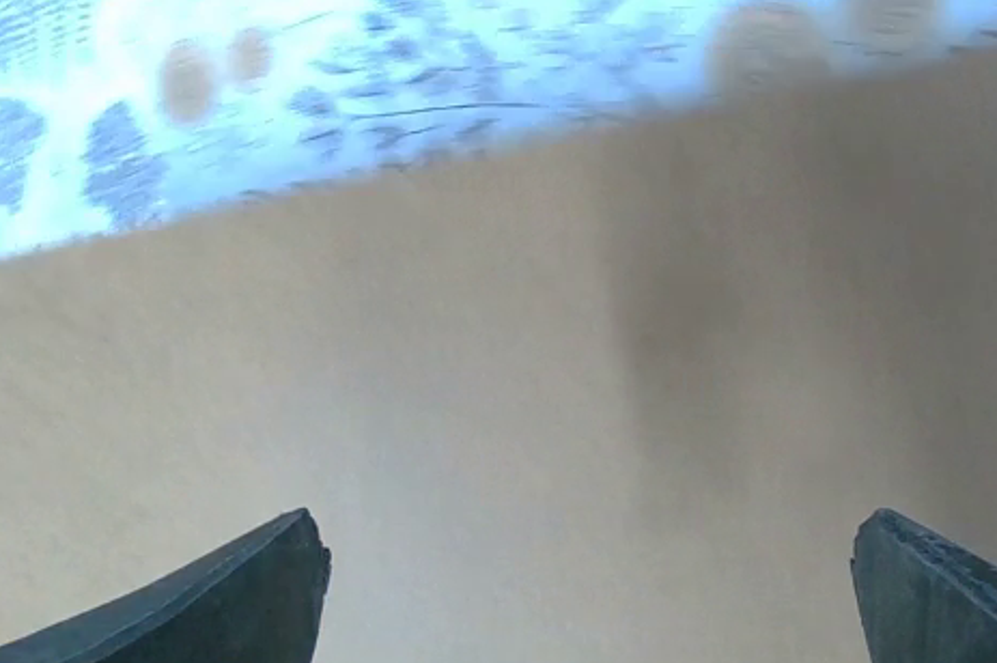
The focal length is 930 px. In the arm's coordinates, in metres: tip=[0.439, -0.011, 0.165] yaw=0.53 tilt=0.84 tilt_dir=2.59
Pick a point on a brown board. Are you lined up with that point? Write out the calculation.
Brown board: at (593, 358)
Going straight down, the gripper lands at: (755, 439)
Error right in the image ≈ -0.038 m
Error up in the image ≈ 0.019 m
Image right, in the arm's axes = (cos(yaw), sin(yaw)) = (cos(0.53), sin(0.53)) = (0.863, 0.506)
Image up, in the arm's axes = (-sin(yaw), cos(yaw)) = (-0.506, 0.863)
Move = error right · image right + error up · image up = -0.038 · (0.863, 0.506) + 0.019 · (-0.506, 0.863) = (-0.042, -0.003) m
Goal = tip + move = (0.439, -0.011) + (-0.042, -0.003) = (0.397, -0.014) m
Length of the move = √((-0.042)² + (-0.003)²) = 0.042 m
Lined up (within 0.02 m)? 0.042 ≥ 0.02, so no
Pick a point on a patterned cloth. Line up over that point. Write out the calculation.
Patterned cloth: at (130, 52)
Going straight down, the gripper lands at: (755, 439)
Error right in the image ≈ -0.323 m
Error up in the image ≈ 0.138 m
Image right, in the arm's axes = (cos(yaw), sin(yaw)) = (cos(0.53), sin(0.53)) = (0.863, 0.506)
Image up, in the arm's axes = (-sin(yaw), cos(yaw)) = (-0.506, 0.863)
Move = error right · image right + error up · image up = -0.323 · (0.863, 0.506) + 0.138 · (-0.506, 0.863) = (-0.349, -0.044) m
Goal = tip + move = (0.439, -0.011) + (-0.349, -0.044) = (0.090, -0.055) m
Length of the move = √((-0.349)² + (-0.044)²) = 0.352 m
Lined up already (within 0.02 m)? 0.352 ≥ 0.02, so no
